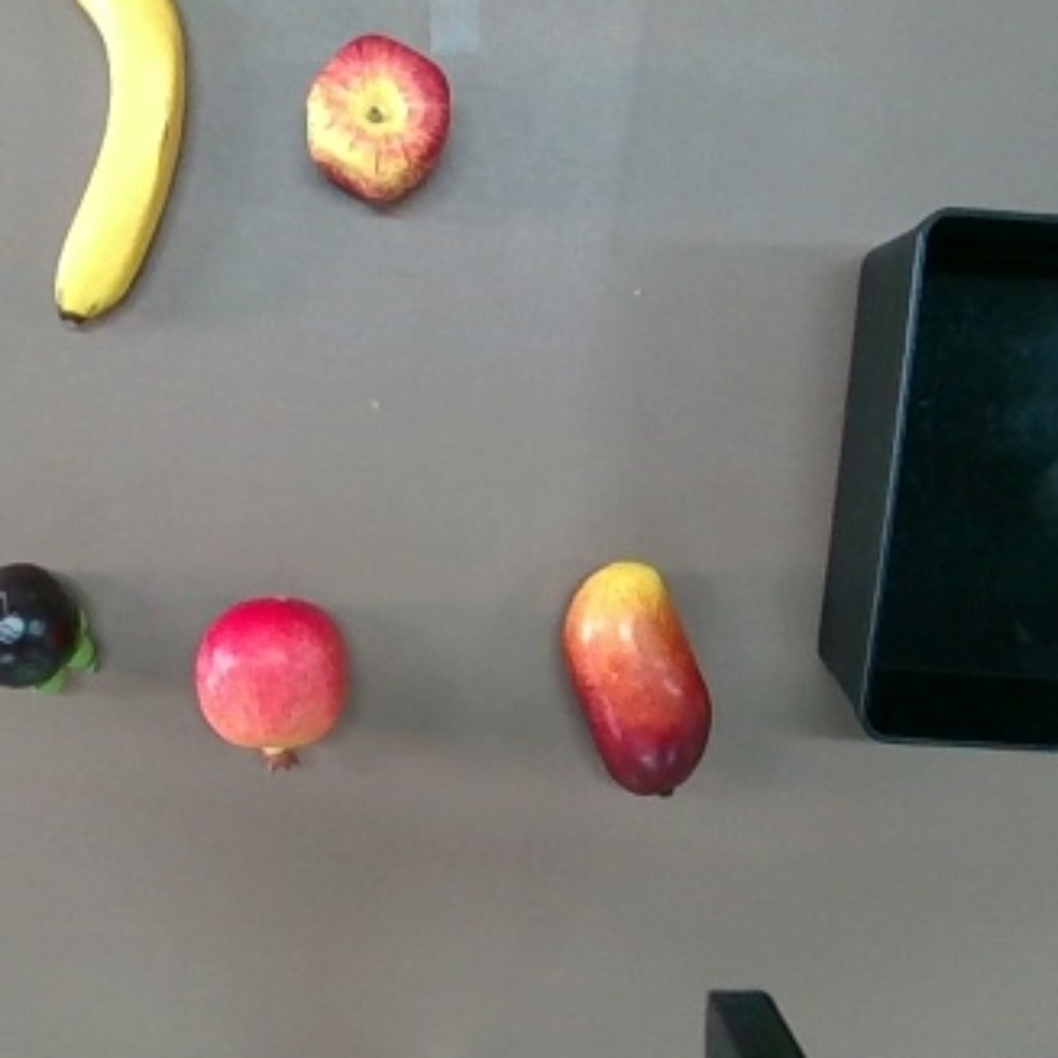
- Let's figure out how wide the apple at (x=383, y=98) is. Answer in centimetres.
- Around 6.7 centimetres
